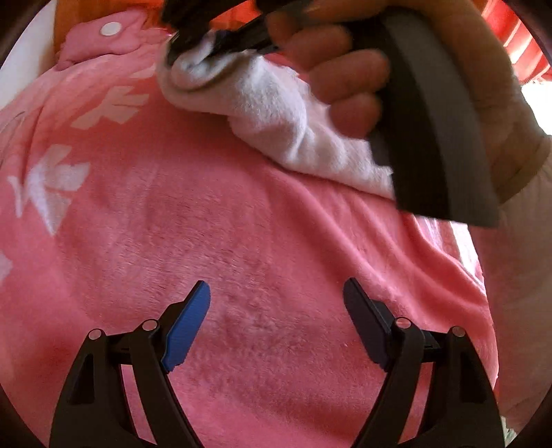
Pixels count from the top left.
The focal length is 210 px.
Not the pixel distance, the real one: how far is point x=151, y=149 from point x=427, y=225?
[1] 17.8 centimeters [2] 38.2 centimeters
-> 2
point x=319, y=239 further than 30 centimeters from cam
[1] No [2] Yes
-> 1
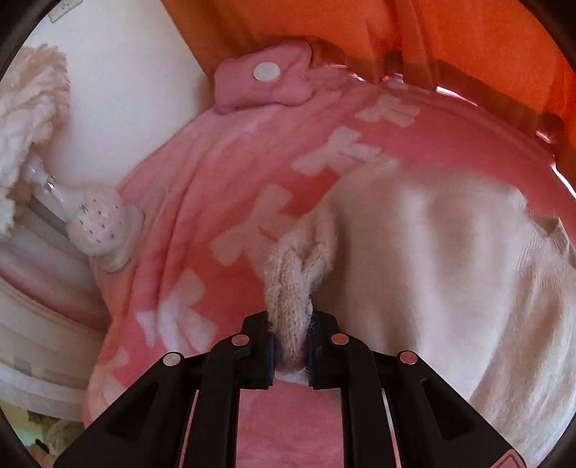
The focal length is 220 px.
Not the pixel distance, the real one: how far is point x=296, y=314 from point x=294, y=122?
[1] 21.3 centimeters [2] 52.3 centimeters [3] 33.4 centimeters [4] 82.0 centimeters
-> 3
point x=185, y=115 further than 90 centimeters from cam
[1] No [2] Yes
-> 1
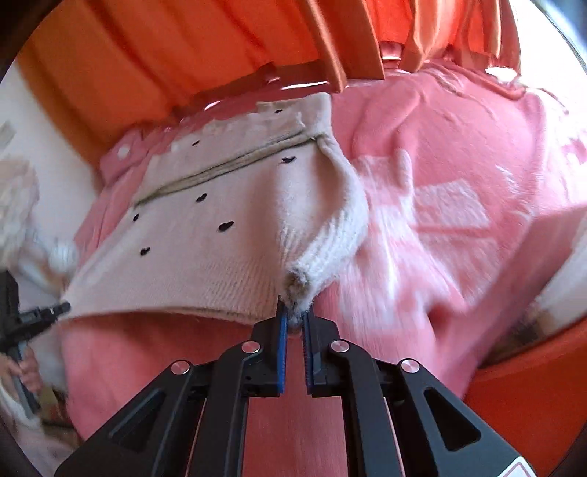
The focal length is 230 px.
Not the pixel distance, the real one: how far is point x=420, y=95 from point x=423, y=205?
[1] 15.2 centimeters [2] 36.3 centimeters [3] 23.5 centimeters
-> 2
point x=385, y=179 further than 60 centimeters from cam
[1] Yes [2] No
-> 2
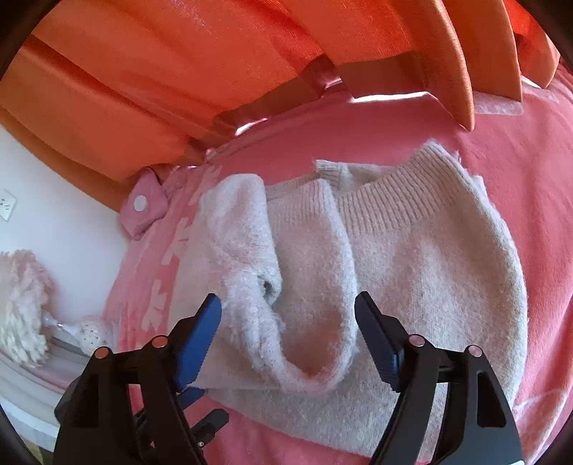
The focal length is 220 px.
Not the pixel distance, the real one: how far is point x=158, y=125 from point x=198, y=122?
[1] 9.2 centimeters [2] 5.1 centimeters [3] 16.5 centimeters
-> 1
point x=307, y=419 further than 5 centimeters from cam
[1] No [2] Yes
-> 2
